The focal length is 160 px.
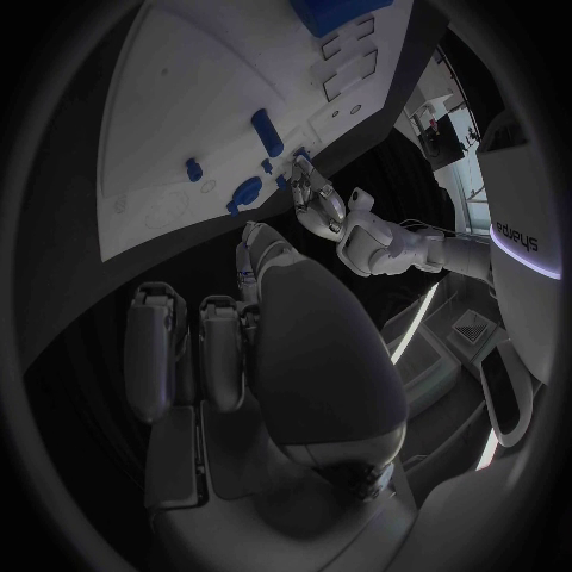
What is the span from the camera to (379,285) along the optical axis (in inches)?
44.58

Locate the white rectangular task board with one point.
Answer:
[190, 107]

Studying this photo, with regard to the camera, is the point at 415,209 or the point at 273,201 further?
the point at 415,209

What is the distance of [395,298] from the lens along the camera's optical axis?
3.802 ft

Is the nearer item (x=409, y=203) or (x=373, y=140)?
(x=373, y=140)

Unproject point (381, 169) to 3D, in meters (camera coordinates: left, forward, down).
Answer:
(-0.798, 1.011, -0.743)

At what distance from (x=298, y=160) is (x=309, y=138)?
0.123 ft

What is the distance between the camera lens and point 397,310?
1.199 metres

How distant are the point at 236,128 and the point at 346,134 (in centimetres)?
31.5

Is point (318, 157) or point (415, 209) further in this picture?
point (415, 209)

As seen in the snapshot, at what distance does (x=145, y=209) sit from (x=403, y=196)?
1.577m

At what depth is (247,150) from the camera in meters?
0.157

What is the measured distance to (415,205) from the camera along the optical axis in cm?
105.8

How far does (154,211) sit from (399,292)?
151.8 centimetres

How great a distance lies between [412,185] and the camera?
3.422 ft

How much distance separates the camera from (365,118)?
24.5 centimetres

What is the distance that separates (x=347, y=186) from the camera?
99.7 centimetres

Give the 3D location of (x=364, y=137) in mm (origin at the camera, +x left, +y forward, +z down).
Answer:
(-254, 379, -369)

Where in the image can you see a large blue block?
[333, 13]
